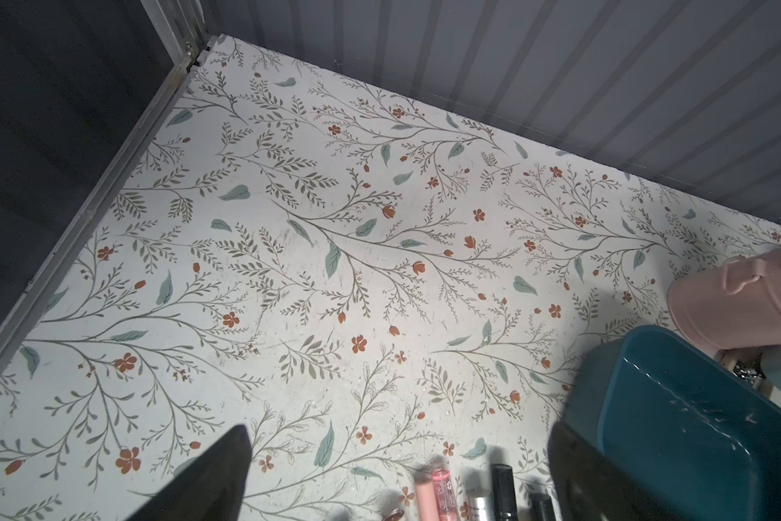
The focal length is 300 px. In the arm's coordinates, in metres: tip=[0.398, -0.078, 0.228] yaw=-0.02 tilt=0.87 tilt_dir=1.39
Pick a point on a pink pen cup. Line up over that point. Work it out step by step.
Pink pen cup: pixel (734, 302)
Spot straight below the gripper: (355, 410)
Offset right in the image ≈ 0.395 m
Offset up in the image ≈ 0.098 m
Image right, in the arm's axes = (cos(yaw), sin(yaw)) = (cos(-0.02), sin(-0.02)) = (1.000, -0.020)
Image up, in the arm's axes = (-sin(yaw), cos(yaw)) = (0.020, 1.000)
Move = offset right × image right + offset up × image up = 0.395 × (1.000, -0.020) + 0.098 × (0.020, 1.000) = (0.397, 0.090) m
New position = tip + move = (0.398, -0.078) + (0.397, 0.090) = (0.795, 0.012) m
Length of the move = √(0.397² + 0.090²) = 0.407 m
Lined up to begin with (within 0.02 m)? 0.407 ≥ 0.02, so no
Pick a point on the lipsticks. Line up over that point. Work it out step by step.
Lipsticks: pixel (442, 501)
Spot straight below the gripper: (355, 410)
Offset right in the image ≈ 0.078 m
Offset up in the image ≈ -0.069 m
Image right, in the arm's axes = (cos(yaw), sin(yaw)) = (cos(-0.02), sin(-0.02)) = (1.000, -0.020)
Image up, in the arm's axes = (-sin(yaw), cos(yaw)) = (0.020, 1.000)
Move = offset right × image right + offset up × image up = 0.078 × (1.000, -0.020) + (-0.069) × (0.020, 1.000) = (0.077, -0.071) m
New position = tip + move = (0.398, -0.078) + (0.077, -0.071) = (0.475, -0.149) m
Length of the move = √(0.077² + (-0.071)²) = 0.105 m
Lined up to begin with (within 0.02 m)? 0.105 ≥ 0.02, so no
